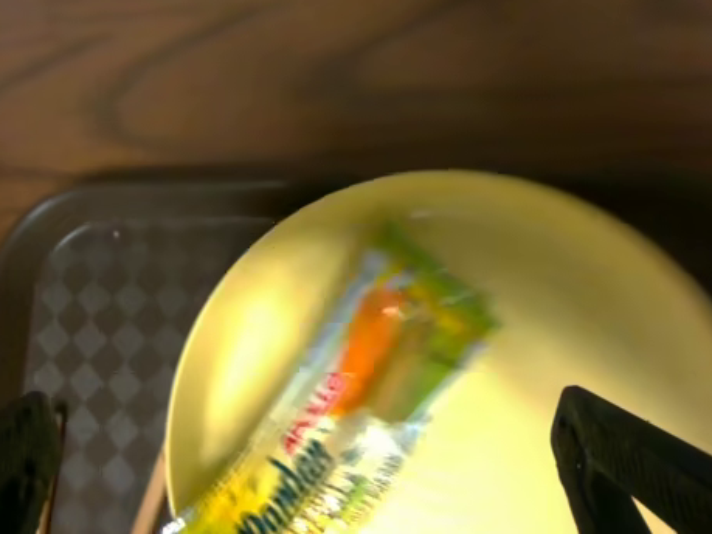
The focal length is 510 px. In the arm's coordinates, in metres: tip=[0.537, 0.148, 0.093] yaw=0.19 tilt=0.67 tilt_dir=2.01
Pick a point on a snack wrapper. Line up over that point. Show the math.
Snack wrapper: pixel (304, 481)
Spot straight below the gripper: (339, 404)
Error right in the picture ≈ -0.012 m
Error up in the picture ≈ -0.025 m
Picture right, in the arm's axes = (cos(yaw), sin(yaw)) = (cos(0.19), sin(0.19)) = (0.982, 0.189)
Picture up, in the arm's axes = (-sin(yaw), cos(yaw)) = (-0.189, 0.982)
Move = error right × picture right + error up × picture up = -0.012 × (0.982, 0.189) + (-0.025) × (-0.189, 0.982) = (-0.007, -0.027) m
Target = tip + move = (0.537, 0.148) + (-0.007, -0.027) = (0.530, 0.121) m
Length of the move = √((-0.007)² + (-0.027)²) = 0.028 m
Lined up before moving (within 0.02 m)? 0.028 ≥ 0.02, so no
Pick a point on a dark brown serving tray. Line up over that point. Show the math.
Dark brown serving tray: pixel (110, 263)
Spot straight below the gripper: (339, 404)
Error right in the picture ≈ -0.097 m
Error up in the picture ≈ 0.054 m
Picture right, in the arm's axes = (cos(yaw), sin(yaw)) = (cos(0.19), sin(0.19)) = (0.982, 0.189)
Picture up, in the arm's axes = (-sin(yaw), cos(yaw)) = (-0.189, 0.982)
Move = error right × picture right + error up × picture up = -0.097 × (0.982, 0.189) + 0.054 × (-0.189, 0.982) = (-0.105, 0.035) m
Target = tip + move = (0.537, 0.148) + (-0.105, 0.035) = (0.432, 0.183) m
Length of the move = √((-0.105)² + 0.035²) = 0.111 m
Lined up before moving (within 0.02 m)? 0.111 ≥ 0.02, so no
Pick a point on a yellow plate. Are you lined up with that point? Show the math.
Yellow plate: pixel (615, 329)
Spot straight below the gripper: (339, 404)
Error right in the picture ≈ 0.090 m
Error up in the picture ≈ 0.025 m
Picture right, in the arm's axes = (cos(yaw), sin(yaw)) = (cos(0.19), sin(0.19)) = (0.982, 0.189)
Picture up, in the arm's axes = (-sin(yaw), cos(yaw)) = (-0.189, 0.982)
Move = error right × picture right + error up × picture up = 0.090 × (0.982, 0.189) + 0.025 × (-0.189, 0.982) = (0.084, 0.042) m
Target = tip + move = (0.537, 0.148) + (0.084, 0.042) = (0.621, 0.190) m
Length of the move = √(0.084² + 0.042²) = 0.094 m
Lined up (within 0.02 m)? 0.094 ≥ 0.02, so no
